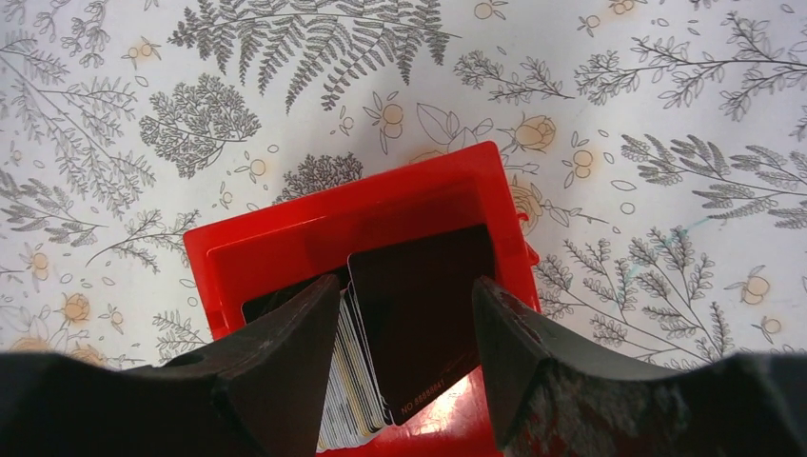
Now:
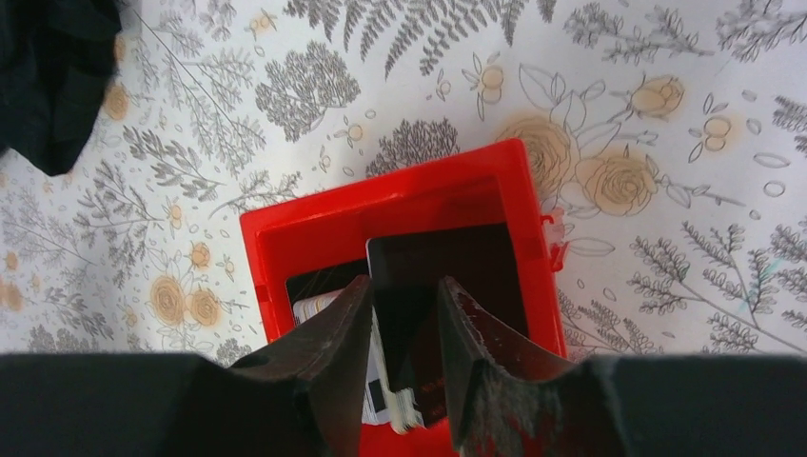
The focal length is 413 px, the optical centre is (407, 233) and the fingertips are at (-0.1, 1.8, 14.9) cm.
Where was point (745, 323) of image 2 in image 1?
[617, 320]
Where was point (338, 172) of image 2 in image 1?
[241, 208]
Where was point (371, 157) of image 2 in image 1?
[277, 192]
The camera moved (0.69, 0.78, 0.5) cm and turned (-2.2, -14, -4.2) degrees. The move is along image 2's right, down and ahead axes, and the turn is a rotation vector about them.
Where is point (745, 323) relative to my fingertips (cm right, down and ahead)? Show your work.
Same point in image 1: (617, 320)
Lens distortion: small
With the camera's turn undone = (617, 320) rotated by (2.2, 14, 4.2) degrees = (754, 339)
Shift in y = 339 − 323 = 16 px
Pixels from centre = 339 − 233 = 106 px
Depth = (focal length × move down − pixels from centre × move ahead) ÷ shift = (413 × 0.78 − 106 × 0.5) ÷ 16 = (322.14 − 53) ÷ 16 = 269.14 ÷ 16 = 16.8 cm
Right of the camera ≈ 14.0 cm
Down from the camera ≈ 3.7 cm
Offset = (right, down, depth) − fingertips = (14.0, 3.7, 16.8) − (-0.1, 1.8, 14.9) = (14.1, 1.9, 1.9) cm
Between the fingers? no
